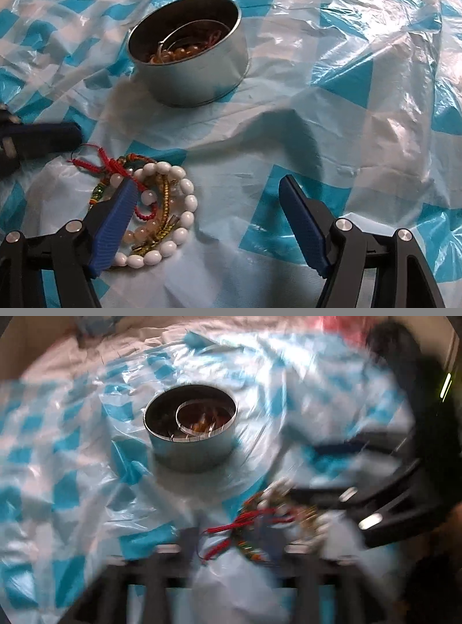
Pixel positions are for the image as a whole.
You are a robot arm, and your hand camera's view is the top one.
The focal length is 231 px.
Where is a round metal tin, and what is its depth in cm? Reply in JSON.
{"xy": [192, 58], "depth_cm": 14.5}
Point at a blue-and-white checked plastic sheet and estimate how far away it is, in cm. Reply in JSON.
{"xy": [356, 65], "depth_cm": 13.4}
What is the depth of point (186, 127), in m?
0.169
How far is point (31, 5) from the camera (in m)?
0.281
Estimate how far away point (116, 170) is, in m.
0.146
